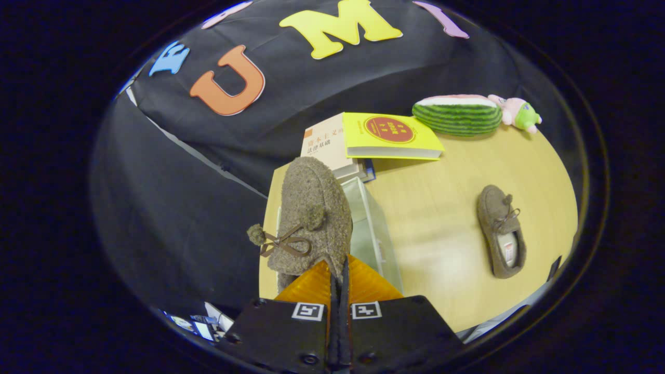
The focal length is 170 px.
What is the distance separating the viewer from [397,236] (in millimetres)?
353

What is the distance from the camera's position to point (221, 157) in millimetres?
720

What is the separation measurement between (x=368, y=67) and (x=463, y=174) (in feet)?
1.64

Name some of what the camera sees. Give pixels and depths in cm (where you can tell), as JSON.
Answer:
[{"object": "brown fleece shoe", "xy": [309, 217], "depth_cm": 13.3}, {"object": "watermelon plush", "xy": [456, 115], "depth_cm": 31.1}, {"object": "clear storage box", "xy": [371, 228]}]

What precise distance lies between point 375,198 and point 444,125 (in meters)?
0.32

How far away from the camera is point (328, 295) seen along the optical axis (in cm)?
8.0

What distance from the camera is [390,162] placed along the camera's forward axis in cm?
48.5

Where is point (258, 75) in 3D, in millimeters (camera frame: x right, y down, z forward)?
(-294, -484, 422)

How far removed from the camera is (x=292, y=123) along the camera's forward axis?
0.62 m

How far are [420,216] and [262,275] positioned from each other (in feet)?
1.80

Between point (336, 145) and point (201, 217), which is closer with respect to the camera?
point (336, 145)

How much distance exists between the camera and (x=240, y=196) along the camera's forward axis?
0.84 metres

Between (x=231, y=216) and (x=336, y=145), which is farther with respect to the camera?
(x=231, y=216)

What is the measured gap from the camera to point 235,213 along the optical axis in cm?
78.9

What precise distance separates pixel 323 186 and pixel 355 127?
308mm

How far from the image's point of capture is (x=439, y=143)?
0.38 metres

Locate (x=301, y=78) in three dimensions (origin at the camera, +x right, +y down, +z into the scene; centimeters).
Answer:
(-12.8, -45.1, 45.9)

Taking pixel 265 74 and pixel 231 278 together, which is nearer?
pixel 265 74
